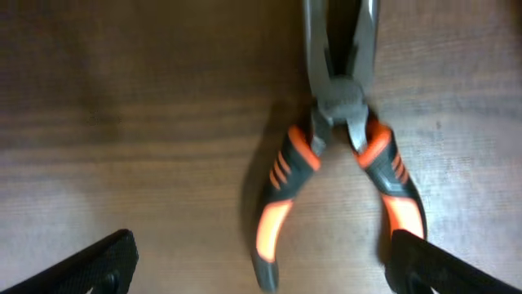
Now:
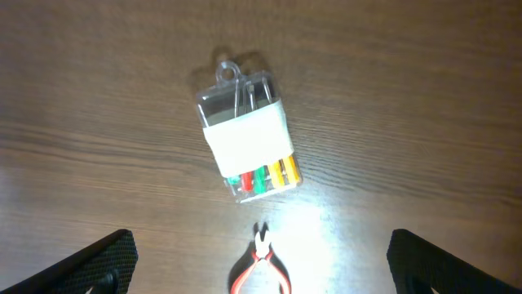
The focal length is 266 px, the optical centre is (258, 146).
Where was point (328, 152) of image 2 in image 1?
out of view
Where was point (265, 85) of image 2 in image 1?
out of view
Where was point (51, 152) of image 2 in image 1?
[146, 153]
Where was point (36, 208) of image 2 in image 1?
[148, 253]
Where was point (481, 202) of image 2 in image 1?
out of view
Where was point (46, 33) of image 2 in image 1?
out of view
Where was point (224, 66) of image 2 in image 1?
out of view
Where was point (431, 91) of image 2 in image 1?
out of view
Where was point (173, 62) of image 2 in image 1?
out of view
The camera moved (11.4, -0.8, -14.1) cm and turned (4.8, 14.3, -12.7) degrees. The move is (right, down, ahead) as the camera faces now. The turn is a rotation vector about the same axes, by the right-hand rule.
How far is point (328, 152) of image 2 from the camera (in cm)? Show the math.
In image 1: out of view, so can't triangulate
Estimated depth: about 26.9 cm
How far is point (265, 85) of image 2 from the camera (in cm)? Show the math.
In image 1: out of view, so can't triangulate
Estimated depth: about 23.8 cm
